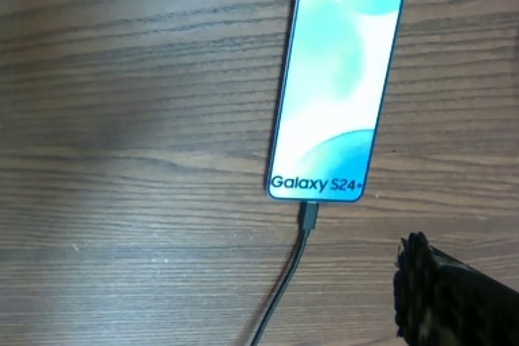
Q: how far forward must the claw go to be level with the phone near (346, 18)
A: roughly 216 millimeters
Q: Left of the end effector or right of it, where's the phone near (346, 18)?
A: right
